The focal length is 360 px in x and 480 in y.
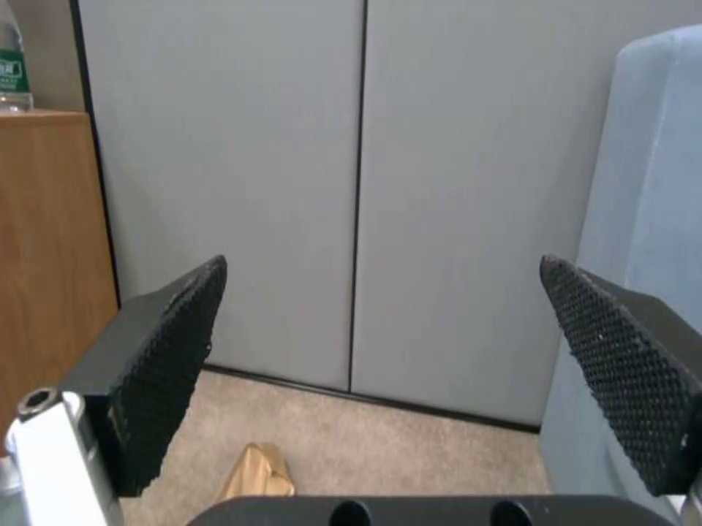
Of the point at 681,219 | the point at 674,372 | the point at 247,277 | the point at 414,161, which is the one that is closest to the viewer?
the point at 674,372

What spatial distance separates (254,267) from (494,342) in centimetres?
46.1

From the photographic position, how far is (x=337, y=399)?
71.4 cm

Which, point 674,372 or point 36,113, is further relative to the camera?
point 36,113

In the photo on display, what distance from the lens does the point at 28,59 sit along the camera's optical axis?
2.350ft

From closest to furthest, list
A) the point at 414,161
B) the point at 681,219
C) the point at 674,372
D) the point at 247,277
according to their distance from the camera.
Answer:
the point at 674,372 < the point at 681,219 < the point at 414,161 < the point at 247,277

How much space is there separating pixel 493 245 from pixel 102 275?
803 millimetres

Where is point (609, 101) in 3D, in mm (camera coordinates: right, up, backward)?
(340, 159, -465)

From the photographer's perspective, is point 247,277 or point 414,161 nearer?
point 414,161

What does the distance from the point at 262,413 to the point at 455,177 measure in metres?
0.509

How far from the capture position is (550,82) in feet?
1.567

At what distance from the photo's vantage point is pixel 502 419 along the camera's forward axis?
0.653 meters

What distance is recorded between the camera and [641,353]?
0.079 meters

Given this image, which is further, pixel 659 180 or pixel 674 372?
pixel 659 180

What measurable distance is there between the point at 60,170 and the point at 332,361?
0.582 m

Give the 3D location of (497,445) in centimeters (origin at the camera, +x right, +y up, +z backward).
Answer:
(24.9, -23.6, -60.5)

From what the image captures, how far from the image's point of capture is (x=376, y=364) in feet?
2.259

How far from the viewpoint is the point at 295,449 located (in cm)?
63.2

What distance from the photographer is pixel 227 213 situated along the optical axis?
0.698 metres

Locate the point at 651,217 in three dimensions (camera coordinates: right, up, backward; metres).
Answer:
(0.320, 0.035, -0.375)

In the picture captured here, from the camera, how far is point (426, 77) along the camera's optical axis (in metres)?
0.519

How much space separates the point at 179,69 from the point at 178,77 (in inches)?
0.51

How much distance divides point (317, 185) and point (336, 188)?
0.112 ft
